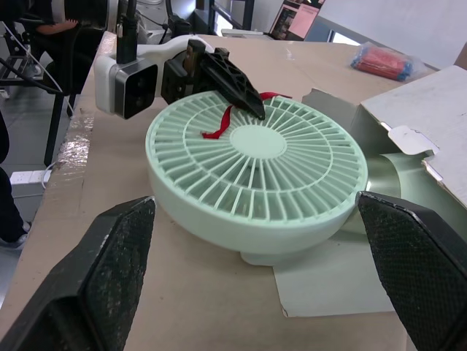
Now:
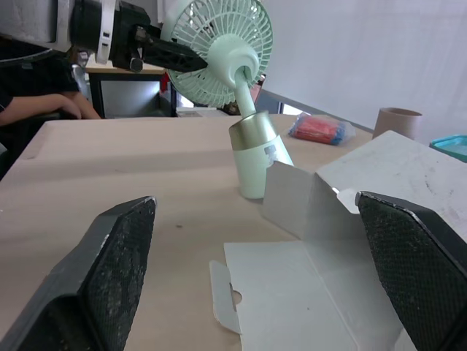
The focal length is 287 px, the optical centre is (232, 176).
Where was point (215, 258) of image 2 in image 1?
hidden
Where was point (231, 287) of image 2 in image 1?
hidden
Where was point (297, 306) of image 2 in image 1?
hidden
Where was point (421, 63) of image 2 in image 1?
out of view
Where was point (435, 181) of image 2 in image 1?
out of view
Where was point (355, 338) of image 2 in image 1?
hidden
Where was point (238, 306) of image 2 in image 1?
hidden
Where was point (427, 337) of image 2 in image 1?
on the gripper
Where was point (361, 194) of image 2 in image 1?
on the gripper
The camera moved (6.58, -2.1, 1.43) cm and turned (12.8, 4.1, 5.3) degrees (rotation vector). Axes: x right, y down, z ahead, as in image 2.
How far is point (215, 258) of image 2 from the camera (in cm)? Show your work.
In image 1: hidden, so can't triangulate
Depth ≈ 28.5 cm
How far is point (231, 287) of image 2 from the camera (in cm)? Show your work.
In image 1: hidden, so can't triangulate
Depth ≈ 25.1 cm
